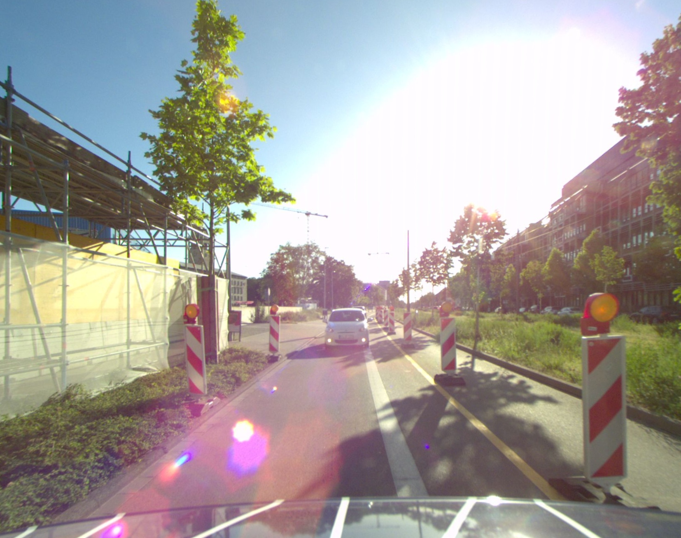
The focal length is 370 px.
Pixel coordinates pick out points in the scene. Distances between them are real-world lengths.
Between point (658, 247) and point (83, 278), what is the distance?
4266 cm

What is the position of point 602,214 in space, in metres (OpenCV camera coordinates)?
(41.63, -8.43, 59.91)

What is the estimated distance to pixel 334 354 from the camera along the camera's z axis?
1263 cm

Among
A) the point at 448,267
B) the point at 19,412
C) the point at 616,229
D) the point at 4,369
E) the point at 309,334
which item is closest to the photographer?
the point at 4,369

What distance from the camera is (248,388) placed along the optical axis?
290 inches

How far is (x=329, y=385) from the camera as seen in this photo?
766cm

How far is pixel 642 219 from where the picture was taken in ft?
158

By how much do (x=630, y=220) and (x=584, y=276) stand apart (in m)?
16.8

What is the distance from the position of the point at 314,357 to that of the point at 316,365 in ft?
5.78

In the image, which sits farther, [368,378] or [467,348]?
[467,348]

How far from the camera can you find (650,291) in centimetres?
4772

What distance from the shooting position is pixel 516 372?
8010 millimetres

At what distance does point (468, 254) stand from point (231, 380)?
1129cm

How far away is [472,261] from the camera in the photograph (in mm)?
15434

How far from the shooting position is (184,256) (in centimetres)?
1000

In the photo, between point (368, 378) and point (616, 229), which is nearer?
point (368, 378)

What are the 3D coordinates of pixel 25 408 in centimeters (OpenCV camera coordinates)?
(-381, 170, 445)

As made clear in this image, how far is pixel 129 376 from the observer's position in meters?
6.18

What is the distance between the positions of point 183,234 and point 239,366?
3821mm

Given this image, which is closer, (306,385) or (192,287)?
(306,385)

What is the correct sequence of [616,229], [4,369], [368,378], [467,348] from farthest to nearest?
[616,229] → [467,348] → [368,378] → [4,369]

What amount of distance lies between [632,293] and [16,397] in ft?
213

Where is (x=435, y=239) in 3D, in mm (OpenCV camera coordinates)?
(6526, -1892, 25794)
